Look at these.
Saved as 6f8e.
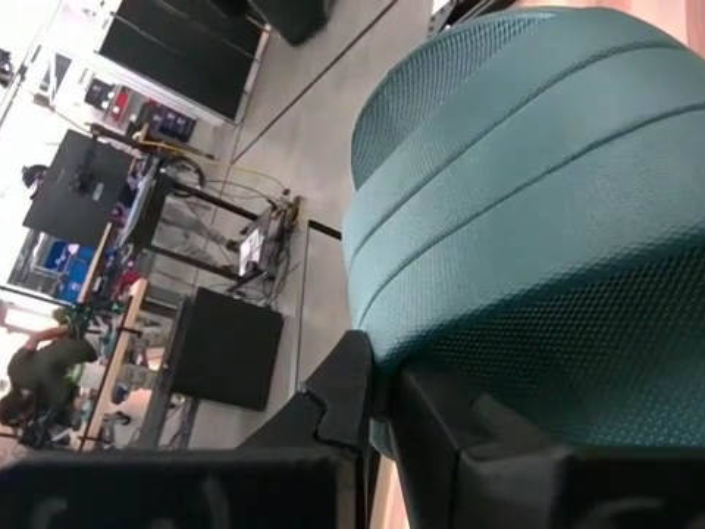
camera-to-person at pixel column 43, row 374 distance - 2.73 m
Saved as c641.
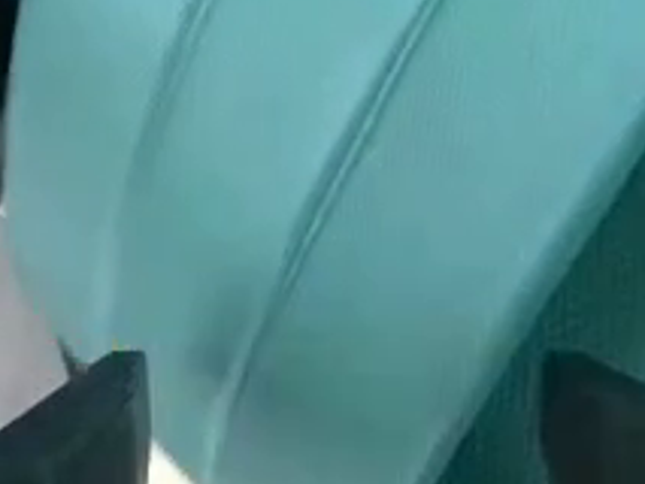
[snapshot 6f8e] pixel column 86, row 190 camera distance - 2.82 m
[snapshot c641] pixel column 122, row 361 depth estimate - 0.10 m
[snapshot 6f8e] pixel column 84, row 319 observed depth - 2.98 m
